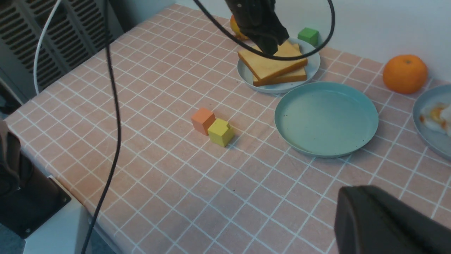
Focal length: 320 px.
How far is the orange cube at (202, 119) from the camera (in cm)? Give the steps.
Physical size ≈ 4.8 cm
Opposite edges: (197, 130), (207, 109)
Size in the image = sqrt((207 - 197)^2 + (130 - 109)^2) = 23 px
Depth = focal length * physical size / size in the image = 320 * 4.8 / 23 = 66.8 cm
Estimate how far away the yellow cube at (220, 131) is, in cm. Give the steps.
Physical size ≈ 4.8 cm
Opposite edges: (213, 142), (228, 122)
Size in the image = sqrt((228 - 213)^2 + (142 - 122)^2) = 25 px
Depth = focal length * physical size / size in the image = 320 * 4.8 / 25 = 61.4 cm
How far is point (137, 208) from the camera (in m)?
0.561
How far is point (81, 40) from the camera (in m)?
1.067
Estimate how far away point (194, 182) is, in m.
0.576
